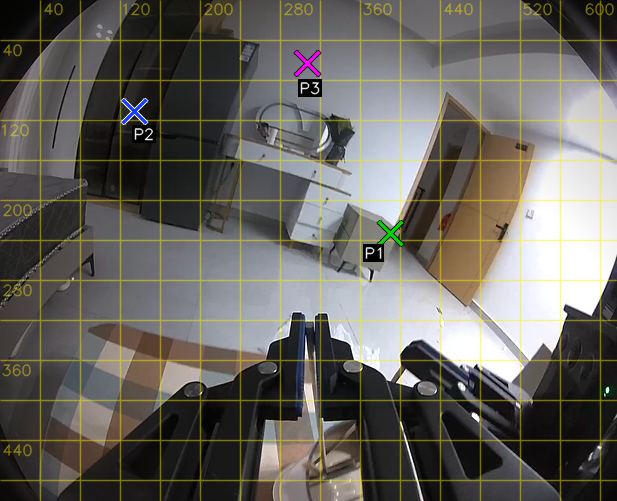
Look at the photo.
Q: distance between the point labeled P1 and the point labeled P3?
Just about 1.62 meters.

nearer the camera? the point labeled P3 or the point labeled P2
That would be the point labeled P2.

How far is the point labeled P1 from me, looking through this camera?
Close to 1.68 meters.

